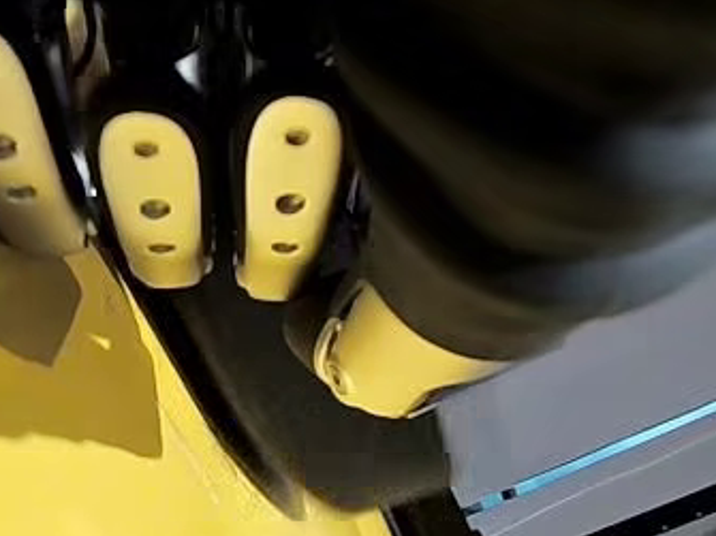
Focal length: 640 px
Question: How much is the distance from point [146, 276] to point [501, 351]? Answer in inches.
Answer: approximately 2.2 inches

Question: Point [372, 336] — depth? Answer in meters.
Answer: approximately 0.089 meters

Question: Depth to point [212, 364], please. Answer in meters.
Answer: approximately 0.117 meters

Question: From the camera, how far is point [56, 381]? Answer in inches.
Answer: approximately 3.5 inches

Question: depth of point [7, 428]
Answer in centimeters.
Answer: approximately 7.4 centimeters

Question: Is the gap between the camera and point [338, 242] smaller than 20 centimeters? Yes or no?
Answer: yes

